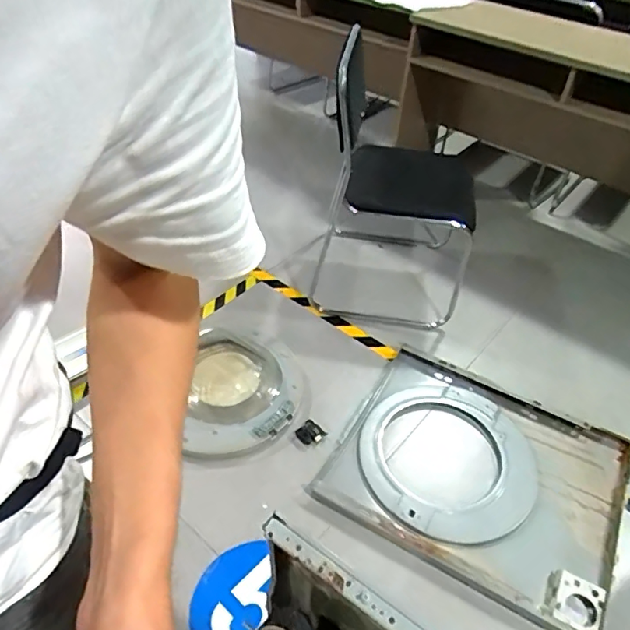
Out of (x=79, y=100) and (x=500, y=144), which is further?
(x=500, y=144)

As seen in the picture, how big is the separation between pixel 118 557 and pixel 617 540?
1132 mm

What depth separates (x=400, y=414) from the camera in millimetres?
1398

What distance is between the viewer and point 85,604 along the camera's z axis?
0.301 meters

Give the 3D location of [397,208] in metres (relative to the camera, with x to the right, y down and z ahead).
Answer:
(0.207, -0.268, 1.319)

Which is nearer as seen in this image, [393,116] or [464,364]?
[464,364]

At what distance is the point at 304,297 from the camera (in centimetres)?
159.5

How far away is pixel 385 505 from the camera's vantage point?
3.971ft

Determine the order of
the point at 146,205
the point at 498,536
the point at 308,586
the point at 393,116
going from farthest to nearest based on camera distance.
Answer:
the point at 393,116 > the point at 498,536 > the point at 308,586 > the point at 146,205

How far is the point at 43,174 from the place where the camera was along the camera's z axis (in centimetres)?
18.6

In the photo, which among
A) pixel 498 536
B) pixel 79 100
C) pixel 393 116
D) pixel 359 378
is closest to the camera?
pixel 79 100

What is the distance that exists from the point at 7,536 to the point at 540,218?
154.6cm

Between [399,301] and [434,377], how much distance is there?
0.924 feet

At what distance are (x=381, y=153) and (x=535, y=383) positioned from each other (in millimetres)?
715

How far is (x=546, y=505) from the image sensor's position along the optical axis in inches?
45.55

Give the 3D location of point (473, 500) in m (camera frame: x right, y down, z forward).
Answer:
(0.374, 0.439, 1.232)

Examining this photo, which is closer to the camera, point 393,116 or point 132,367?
point 132,367

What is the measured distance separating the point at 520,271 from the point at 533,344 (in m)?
0.282

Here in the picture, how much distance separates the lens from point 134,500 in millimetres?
319

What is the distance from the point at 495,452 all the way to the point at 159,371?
1087 mm

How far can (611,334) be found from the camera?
1.355 meters

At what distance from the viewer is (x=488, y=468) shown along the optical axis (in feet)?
4.102

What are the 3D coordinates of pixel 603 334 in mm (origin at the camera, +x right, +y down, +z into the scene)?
(763, 52, 1380)
